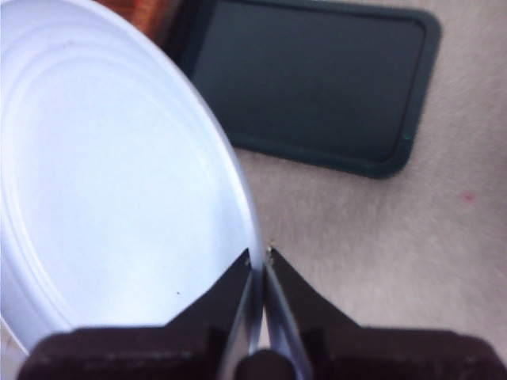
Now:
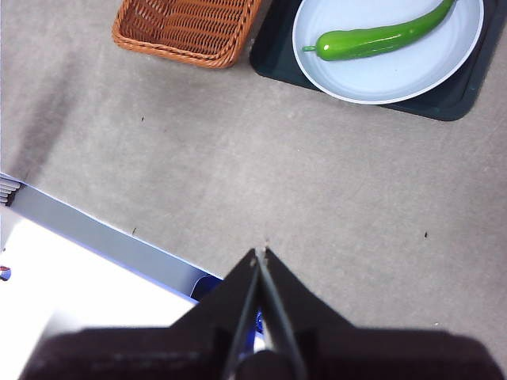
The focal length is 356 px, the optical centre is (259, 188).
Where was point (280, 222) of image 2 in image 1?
hidden
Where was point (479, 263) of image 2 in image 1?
hidden
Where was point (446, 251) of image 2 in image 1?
hidden
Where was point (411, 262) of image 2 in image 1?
hidden
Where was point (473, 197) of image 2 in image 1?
[421, 277]
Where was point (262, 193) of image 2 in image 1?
hidden
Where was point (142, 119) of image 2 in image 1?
hidden
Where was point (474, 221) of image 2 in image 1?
[426, 308]
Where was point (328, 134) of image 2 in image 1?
hidden
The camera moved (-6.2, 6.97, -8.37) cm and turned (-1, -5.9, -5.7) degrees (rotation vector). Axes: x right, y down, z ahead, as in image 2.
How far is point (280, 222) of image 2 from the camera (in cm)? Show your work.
Match in image 1: hidden, so can't triangulate
Depth by eye ≈ 40.8 cm
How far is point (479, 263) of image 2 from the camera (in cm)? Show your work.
Match in image 1: hidden, so can't triangulate
Depth by eye ≈ 33.8 cm
